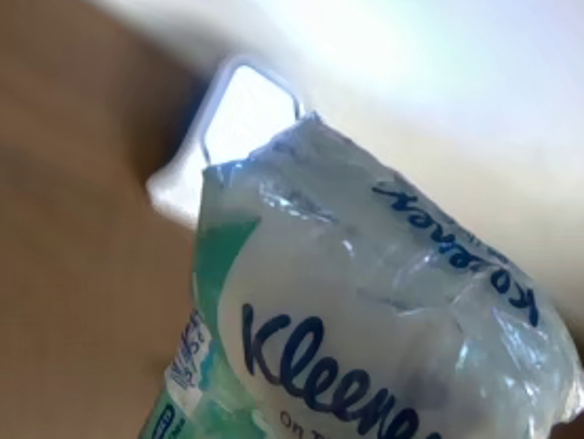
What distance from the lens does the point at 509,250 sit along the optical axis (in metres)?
0.845

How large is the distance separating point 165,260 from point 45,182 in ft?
0.370

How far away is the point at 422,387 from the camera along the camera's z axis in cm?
6.7

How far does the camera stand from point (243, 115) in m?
0.581

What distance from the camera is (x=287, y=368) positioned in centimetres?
7.4

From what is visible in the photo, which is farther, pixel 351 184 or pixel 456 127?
pixel 456 127

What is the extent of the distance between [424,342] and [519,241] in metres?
0.799

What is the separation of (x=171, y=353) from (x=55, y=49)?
0.850ft

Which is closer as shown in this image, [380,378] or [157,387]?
[380,378]

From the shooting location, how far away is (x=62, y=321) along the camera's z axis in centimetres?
53.4

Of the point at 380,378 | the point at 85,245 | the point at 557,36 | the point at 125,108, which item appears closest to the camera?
the point at 380,378

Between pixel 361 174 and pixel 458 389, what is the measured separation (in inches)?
1.30

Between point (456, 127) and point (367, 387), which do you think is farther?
point (456, 127)

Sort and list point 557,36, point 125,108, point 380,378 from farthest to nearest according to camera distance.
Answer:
point 125,108 > point 557,36 > point 380,378

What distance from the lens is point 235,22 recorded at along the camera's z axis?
593 mm

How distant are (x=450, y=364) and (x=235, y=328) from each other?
2.5 centimetres

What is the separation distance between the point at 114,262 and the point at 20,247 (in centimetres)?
7.2

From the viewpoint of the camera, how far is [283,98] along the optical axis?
602 millimetres

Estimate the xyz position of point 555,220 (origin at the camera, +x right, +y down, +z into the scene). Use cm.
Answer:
(30.2, 0.1, 75.3)

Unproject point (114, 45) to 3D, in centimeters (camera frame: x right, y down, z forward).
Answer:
(-14.6, -14.6, 61.0)

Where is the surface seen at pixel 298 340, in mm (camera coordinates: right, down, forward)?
(1, 13, 74)

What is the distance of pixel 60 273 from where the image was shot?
541 mm

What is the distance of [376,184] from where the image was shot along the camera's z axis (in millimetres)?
88
